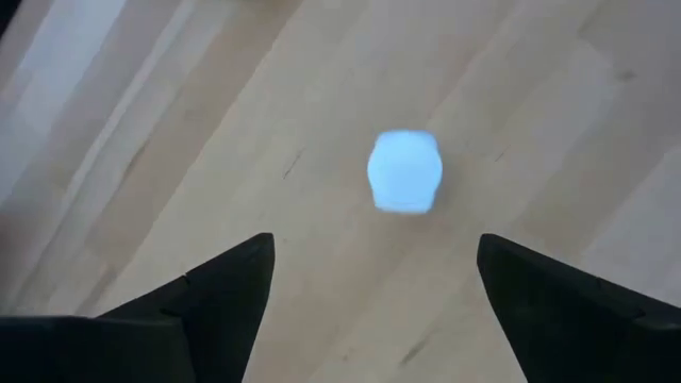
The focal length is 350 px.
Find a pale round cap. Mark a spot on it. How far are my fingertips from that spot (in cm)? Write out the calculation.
Where the fingertips would meet: pixel (375, 255), depth ≈ 11.0 cm
Pale round cap: pixel (404, 171), depth ≈ 18.2 cm
Ahead = object depth - fingertip depth = 18.2 - 11.0 = 7.2 cm
Right of the fingertips ≈ 2.2 cm
Down from the fingertips ≈ -3.1 cm
Total distance = √(ahead² + right² + down²) = √(7.2² + 2.2² + (-3.1)²) = 8.1 cm
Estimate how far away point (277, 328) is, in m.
0.283
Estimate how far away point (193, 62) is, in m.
0.297
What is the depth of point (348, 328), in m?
0.272
